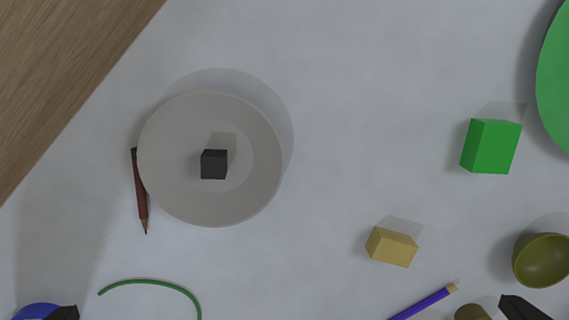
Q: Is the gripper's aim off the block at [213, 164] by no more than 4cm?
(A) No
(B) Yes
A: A
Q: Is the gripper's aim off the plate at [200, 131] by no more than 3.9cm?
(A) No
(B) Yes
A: A
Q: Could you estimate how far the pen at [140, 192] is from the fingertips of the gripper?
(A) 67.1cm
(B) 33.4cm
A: B
